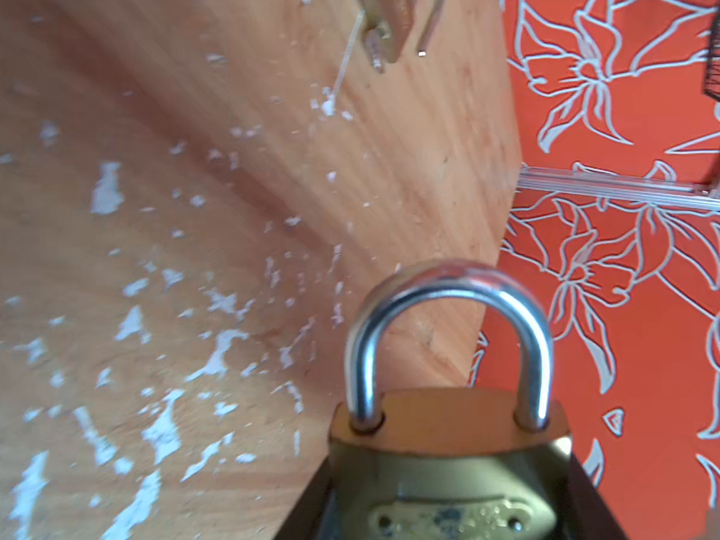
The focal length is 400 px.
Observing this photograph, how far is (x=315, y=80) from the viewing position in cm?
25.8

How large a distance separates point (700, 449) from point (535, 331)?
753mm

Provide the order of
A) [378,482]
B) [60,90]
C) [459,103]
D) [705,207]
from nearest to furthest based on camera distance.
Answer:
[378,482]
[60,90]
[459,103]
[705,207]

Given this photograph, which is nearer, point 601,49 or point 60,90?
point 60,90

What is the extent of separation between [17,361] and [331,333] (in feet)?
0.597

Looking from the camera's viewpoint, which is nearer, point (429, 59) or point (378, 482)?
point (378, 482)

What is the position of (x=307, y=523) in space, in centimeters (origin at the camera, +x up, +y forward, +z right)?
(-4.0, 7.2, -0.8)

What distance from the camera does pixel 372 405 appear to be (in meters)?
0.079

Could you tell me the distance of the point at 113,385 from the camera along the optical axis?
19.7cm

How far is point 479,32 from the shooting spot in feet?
1.549

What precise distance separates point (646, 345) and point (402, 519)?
76.5 centimetres

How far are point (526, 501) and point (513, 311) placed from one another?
3.5 cm

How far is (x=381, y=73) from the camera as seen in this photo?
0.310m

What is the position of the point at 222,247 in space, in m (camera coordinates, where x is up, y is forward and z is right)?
(0.012, 0.227, -0.068)

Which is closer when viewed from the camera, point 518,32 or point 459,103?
point 459,103

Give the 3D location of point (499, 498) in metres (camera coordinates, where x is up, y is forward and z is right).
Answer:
(-0.038, 0.070, 0.025)

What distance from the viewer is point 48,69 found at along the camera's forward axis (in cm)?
15.7

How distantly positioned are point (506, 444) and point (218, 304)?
0.189 metres

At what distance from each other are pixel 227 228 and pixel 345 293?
12.2cm

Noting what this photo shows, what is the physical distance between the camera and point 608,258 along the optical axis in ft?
2.370

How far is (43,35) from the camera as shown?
154 millimetres

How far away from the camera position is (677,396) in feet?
1.930

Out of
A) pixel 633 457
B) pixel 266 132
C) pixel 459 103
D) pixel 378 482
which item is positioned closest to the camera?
pixel 378 482
